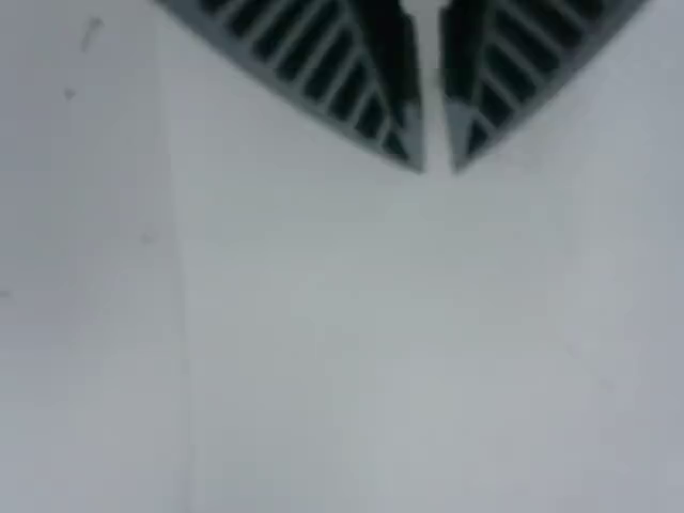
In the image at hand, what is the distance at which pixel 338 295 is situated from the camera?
0.486ft

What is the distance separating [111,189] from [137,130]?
20 mm

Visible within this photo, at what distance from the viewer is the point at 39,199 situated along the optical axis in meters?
0.15

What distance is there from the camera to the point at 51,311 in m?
0.15

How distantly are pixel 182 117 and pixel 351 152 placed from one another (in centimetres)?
5.4

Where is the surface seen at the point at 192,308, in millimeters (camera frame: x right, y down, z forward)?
(-49, 16, 148)

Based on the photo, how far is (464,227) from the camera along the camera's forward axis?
0.15 meters

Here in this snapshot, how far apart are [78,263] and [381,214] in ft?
0.31

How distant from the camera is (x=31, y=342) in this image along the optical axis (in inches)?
5.75

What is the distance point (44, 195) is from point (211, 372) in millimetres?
76

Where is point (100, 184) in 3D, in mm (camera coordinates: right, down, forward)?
(-79, -23, 150)

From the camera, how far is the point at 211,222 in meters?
0.15

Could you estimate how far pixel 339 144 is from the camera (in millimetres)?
152

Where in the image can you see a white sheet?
(406, 353)

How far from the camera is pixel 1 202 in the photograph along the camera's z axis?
149 mm
